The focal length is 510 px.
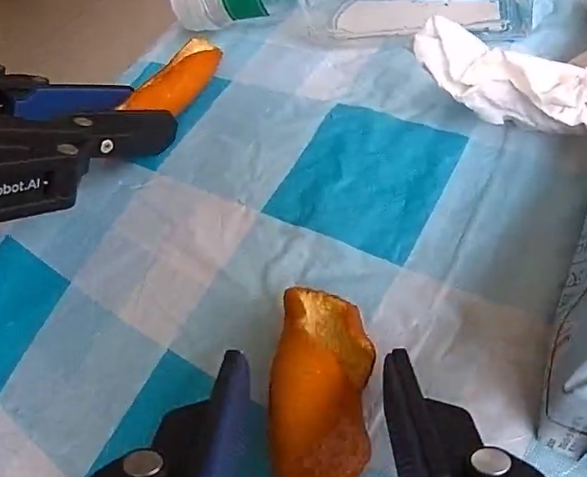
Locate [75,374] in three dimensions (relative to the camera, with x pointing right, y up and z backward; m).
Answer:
(-0.077, -0.047, -0.164)

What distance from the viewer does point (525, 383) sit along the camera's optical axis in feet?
0.404

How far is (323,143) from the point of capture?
188mm

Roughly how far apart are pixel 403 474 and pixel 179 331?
0.097m

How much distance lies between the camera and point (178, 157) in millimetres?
206

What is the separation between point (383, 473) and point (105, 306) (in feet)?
0.366

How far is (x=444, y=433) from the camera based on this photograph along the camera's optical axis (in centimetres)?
8.7

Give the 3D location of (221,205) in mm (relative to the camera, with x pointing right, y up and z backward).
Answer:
(-26, 12, -185)

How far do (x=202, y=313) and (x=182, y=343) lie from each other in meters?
0.012

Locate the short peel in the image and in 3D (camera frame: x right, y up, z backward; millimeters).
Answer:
[318,392], at (6, -36, -116)

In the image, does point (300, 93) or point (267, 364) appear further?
point (300, 93)

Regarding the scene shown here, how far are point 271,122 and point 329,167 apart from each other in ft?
0.121

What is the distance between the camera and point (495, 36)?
0.192 metres

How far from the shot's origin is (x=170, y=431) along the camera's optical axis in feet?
0.298

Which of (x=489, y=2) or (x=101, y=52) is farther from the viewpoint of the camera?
(x=101, y=52)

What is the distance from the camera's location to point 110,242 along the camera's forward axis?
191 millimetres

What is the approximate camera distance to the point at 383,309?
147 mm

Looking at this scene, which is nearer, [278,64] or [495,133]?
[495,133]
